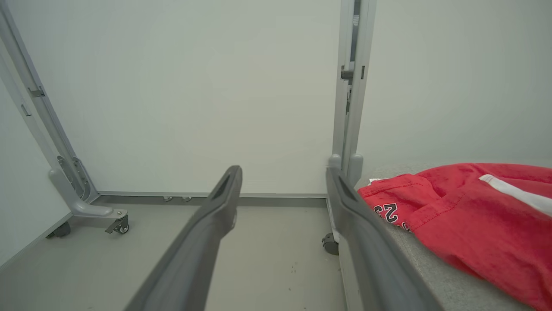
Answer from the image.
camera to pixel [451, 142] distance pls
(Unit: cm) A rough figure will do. It's roughly 61 centimeters from the lens.
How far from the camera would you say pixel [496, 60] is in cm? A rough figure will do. I'd estimate 51 centimeters.
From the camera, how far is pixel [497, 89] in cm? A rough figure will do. The camera is 54 centimeters from pixel [497, 89].
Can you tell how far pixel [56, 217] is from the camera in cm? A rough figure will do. I'd say 69 centimeters.
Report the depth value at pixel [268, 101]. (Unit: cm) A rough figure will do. 63 centimeters, roughly.
